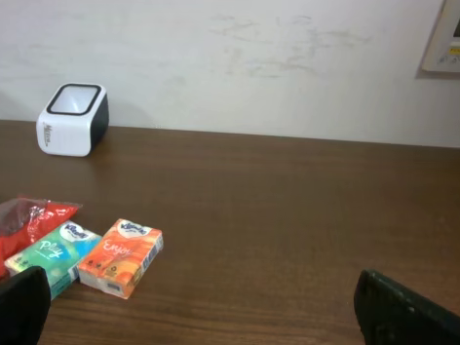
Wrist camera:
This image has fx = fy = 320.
### Turn this photo upside down. Is the gripper then to the left or right of the orange pack at (113, 266)?
left

### Hooking the teal pack at (57, 252) and towing it leftward across the picture would take it which way, toward the centre or away from the centre?
away from the centre

### To move the orange pack at (113, 266) toward the middle of the image, do I slide it right or left?
right

